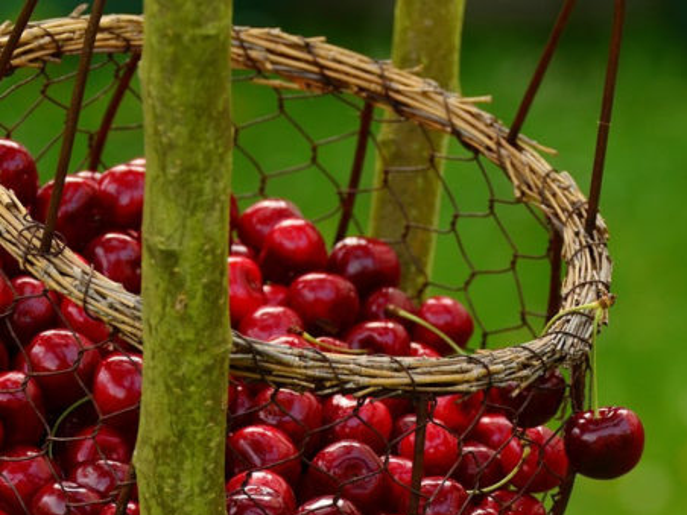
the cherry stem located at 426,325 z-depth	26.7 inches
